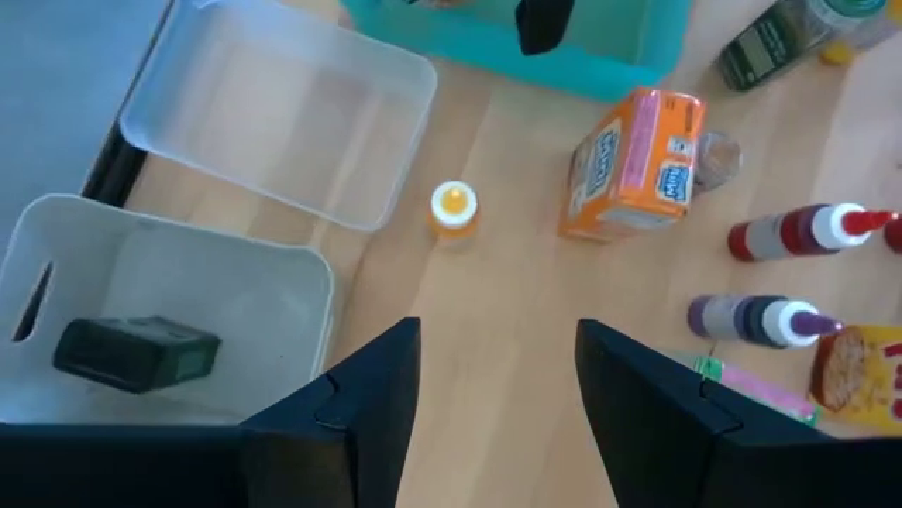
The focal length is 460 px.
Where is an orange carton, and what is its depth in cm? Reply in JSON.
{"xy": [634, 167], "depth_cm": 24.8}
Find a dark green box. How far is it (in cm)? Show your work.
Position in the image: (134, 350)
Edges: (66, 330), (208, 374)
Apparent size = √((208 − 66)² + (374 − 330)²) = 149 px
Actual size ≈ 9.2 cm
Distance = focal length × actual size / apparent size = 460 × 9.2 / 149 = 28.4 cm
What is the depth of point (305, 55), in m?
0.37
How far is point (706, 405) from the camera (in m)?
0.07
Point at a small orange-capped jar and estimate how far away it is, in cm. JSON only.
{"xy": [451, 206], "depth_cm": 26.7}
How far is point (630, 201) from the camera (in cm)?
24.9
